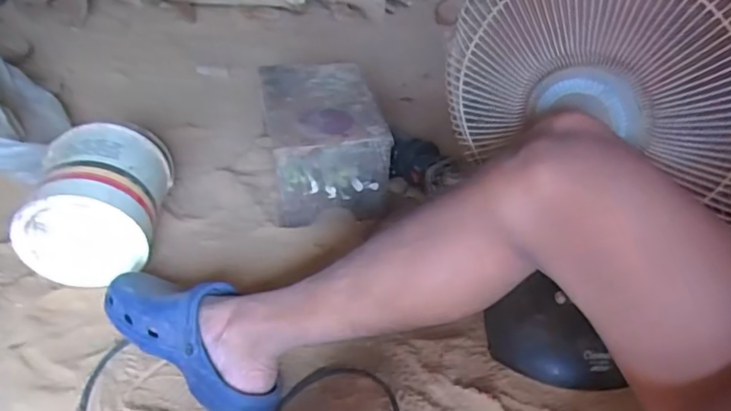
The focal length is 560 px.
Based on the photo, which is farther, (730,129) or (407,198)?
(407,198)

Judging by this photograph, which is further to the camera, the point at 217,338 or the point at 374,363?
the point at 374,363

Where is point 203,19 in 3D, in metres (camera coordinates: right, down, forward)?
(-0.414, -0.473, 1.419)

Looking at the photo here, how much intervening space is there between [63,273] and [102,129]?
214 millimetres

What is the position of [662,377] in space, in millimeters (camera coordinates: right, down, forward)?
(192, 111, 361)

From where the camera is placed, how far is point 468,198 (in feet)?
1.51

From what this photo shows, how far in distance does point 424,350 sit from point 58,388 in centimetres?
45.6

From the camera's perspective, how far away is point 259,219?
0.95 metres

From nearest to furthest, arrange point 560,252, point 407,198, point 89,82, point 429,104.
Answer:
1. point 560,252
2. point 407,198
3. point 89,82
4. point 429,104

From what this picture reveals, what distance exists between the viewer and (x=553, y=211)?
39.3cm

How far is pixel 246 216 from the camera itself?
37.72 inches

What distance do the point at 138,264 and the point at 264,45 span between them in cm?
80.0

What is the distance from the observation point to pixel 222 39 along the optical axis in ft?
4.62

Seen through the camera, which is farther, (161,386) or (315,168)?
(315,168)

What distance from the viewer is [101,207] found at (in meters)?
0.72

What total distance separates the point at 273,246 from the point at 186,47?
2.422ft

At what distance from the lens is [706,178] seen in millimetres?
494

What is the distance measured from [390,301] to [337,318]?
63 millimetres

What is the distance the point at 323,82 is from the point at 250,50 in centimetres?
49.3

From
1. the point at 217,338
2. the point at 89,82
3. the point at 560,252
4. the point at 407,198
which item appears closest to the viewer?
the point at 560,252

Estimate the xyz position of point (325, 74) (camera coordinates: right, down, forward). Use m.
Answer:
(-0.075, -0.245, 1.041)

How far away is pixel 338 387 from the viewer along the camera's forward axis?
696 mm

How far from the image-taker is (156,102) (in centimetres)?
115.9
